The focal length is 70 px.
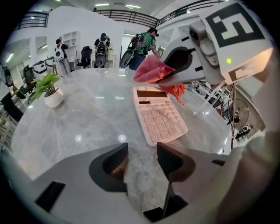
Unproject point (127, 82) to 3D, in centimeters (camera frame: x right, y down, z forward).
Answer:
(-6.8, -13.6, 29.0)

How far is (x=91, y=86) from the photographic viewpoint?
20.7cm

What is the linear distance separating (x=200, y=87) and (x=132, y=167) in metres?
1.858

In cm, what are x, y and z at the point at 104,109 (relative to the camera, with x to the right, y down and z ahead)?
(-9.1, -0.3, 14.8)

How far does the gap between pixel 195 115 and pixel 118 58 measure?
11.769ft

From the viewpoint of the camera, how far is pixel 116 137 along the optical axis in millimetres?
112

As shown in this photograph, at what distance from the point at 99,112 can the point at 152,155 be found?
14.6cm

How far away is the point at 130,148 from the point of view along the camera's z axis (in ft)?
0.343

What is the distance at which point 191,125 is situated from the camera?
0.179m

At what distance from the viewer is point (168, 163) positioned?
0.209 feet

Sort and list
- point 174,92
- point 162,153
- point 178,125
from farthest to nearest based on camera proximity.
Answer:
1. point 174,92
2. point 178,125
3. point 162,153

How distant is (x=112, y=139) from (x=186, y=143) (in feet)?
0.528

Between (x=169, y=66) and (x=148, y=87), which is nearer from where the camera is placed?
(x=169, y=66)

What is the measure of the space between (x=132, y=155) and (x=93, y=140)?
0.074 metres

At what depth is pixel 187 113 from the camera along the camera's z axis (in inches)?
8.77

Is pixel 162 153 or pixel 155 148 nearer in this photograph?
pixel 162 153

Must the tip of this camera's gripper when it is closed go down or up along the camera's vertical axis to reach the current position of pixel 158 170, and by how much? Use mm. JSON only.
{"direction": "down", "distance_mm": 45}

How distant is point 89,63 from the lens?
2008 millimetres

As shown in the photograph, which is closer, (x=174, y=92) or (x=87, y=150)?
(x=87, y=150)

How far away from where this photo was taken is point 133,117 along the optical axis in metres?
0.153

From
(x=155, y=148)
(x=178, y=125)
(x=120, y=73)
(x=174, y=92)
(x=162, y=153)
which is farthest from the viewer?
(x=120, y=73)

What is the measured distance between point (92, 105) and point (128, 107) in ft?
0.316

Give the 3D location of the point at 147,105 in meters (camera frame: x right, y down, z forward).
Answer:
(0.013, -0.012, 0.154)

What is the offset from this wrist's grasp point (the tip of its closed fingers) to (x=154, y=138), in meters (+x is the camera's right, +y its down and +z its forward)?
(0.016, -0.003, 0.002)

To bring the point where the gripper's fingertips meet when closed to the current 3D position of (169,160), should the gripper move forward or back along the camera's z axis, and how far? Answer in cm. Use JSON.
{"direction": "back", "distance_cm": 4.7}

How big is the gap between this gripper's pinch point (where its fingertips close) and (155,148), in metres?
0.024

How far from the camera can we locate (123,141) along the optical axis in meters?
0.109
